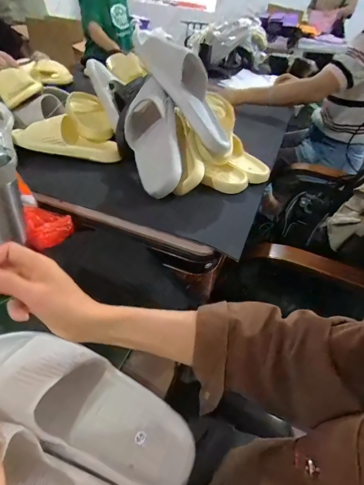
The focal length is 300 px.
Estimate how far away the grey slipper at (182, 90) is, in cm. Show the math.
Opposite edges: (135, 28), (229, 150)
Physical span across the view ≈ 28.7 cm
Span in pixels = √((229 − 135)² + (150 − 28)²) = 154 px
Depth = focal length × physical span ÷ span in pixels = 300 × 28.7 ÷ 154 = 55.9 cm
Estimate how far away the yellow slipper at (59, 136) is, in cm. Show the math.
Opposite edges: (11, 133), (118, 151)
Physical span across the view ≈ 22.8 cm
Span in pixels = √((118 − 11)² + (151 − 133)²) = 109 px
Depth = focal length × physical span ÷ span in pixels = 300 × 22.8 ÷ 109 = 62.8 cm
